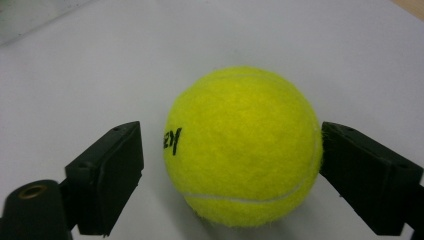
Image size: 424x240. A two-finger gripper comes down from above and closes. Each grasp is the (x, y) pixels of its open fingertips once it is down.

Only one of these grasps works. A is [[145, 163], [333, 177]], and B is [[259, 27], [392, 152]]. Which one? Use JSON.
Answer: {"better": "A", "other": "misses"}

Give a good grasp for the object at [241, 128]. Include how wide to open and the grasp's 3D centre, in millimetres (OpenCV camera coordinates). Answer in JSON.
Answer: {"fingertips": [[156, 120], [334, 191]], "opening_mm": 81, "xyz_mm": [12, 15, 93]}

